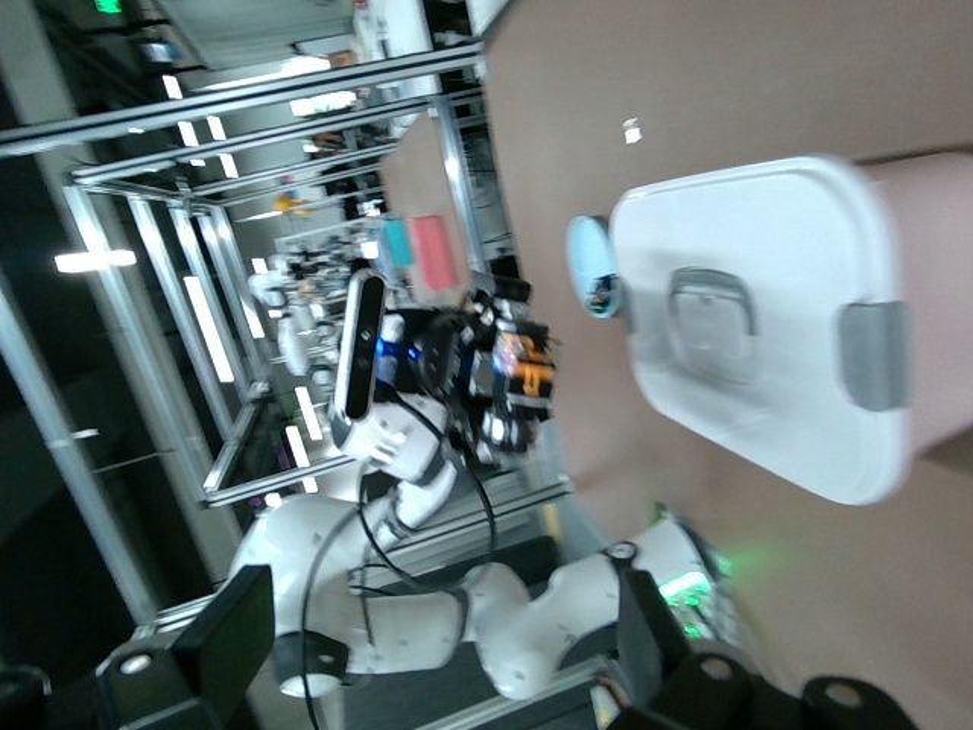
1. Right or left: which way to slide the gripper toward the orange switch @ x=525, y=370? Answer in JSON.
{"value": "right"}
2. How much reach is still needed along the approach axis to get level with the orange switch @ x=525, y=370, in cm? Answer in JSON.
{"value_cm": 26.3}
